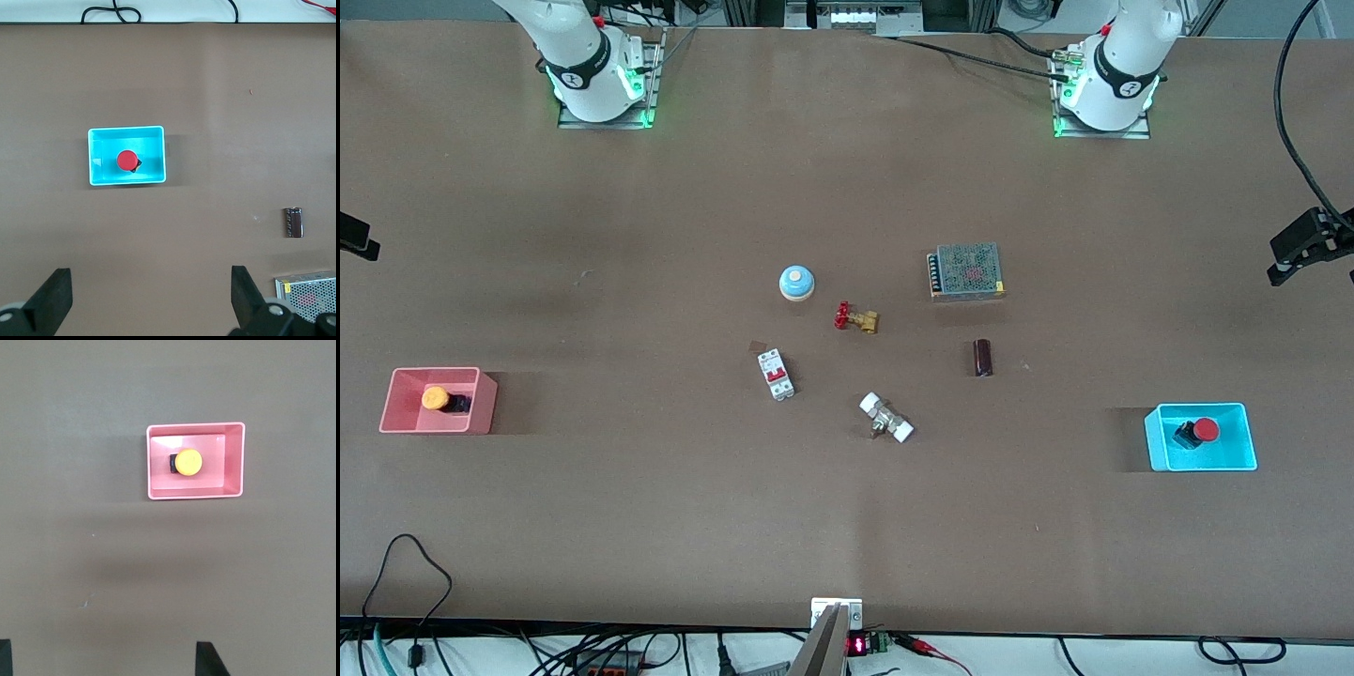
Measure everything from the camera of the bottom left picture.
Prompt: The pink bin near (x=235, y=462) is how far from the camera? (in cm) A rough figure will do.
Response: Approximately 49 cm.

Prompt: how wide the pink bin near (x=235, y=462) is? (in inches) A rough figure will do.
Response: 6 in, roughly.

